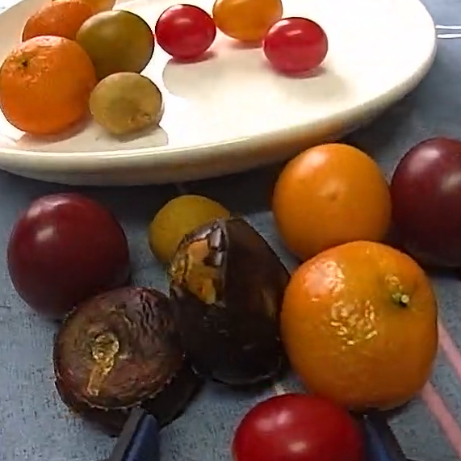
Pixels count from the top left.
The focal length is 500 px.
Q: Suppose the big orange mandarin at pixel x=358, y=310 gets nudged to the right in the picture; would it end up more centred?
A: no
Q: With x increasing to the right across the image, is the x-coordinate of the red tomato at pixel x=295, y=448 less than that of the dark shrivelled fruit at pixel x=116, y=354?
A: no
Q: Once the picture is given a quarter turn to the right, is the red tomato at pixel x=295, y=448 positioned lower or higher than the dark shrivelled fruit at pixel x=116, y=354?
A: lower
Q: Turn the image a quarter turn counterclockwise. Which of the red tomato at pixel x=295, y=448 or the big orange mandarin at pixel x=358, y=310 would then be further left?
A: the big orange mandarin
